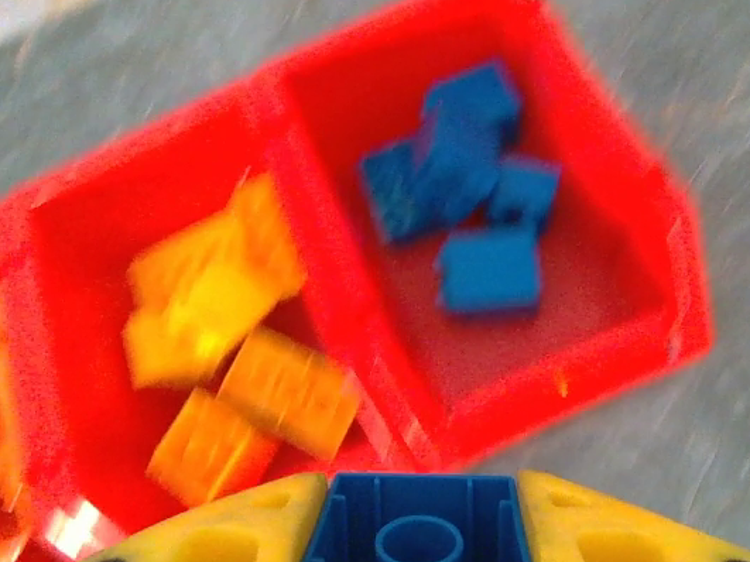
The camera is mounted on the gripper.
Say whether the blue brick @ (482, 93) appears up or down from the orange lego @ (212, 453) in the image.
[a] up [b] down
[a] up
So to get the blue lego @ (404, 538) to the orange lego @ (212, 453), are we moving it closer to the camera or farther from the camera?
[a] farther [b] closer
[a] farther
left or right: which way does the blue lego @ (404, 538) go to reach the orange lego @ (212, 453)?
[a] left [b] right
[a] left
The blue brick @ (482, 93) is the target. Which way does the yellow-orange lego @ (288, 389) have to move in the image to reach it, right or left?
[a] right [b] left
[a] right
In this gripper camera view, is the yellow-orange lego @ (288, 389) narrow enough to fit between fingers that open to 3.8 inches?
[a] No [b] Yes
[b] Yes
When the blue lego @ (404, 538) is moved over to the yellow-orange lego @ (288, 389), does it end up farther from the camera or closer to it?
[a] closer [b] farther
[b] farther
